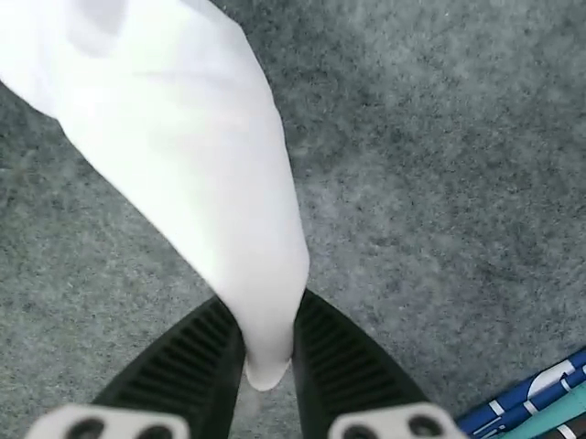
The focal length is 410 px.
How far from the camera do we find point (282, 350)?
0.414 feet

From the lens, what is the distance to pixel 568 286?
0.23 m

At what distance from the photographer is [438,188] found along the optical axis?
205 millimetres

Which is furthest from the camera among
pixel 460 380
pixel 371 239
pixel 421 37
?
pixel 460 380

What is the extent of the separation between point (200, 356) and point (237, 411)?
17.7cm

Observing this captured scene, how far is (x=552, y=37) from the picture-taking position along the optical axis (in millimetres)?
182

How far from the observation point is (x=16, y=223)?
0.669 feet

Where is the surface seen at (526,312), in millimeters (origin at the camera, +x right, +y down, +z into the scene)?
(125, 52, 231)

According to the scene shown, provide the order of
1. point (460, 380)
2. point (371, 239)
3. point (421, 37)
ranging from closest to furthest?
point (421, 37)
point (371, 239)
point (460, 380)

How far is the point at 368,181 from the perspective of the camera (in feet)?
0.66

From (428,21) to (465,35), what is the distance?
0.71 inches

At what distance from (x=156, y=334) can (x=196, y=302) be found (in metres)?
0.03

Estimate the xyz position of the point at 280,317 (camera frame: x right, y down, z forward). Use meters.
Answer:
(-0.006, 0.029, 0.122)

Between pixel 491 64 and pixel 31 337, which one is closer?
pixel 491 64

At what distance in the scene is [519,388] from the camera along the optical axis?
9.71 inches

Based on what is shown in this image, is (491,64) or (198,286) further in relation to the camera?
(198,286)

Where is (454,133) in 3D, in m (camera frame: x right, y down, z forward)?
(0.072, -0.041, 0.195)

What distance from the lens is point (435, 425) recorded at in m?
0.07

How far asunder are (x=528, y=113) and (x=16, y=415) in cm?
33.0

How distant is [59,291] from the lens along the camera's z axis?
0.714 ft

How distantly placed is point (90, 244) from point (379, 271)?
0.15 meters

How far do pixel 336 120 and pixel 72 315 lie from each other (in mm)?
173

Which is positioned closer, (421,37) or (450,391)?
(421,37)
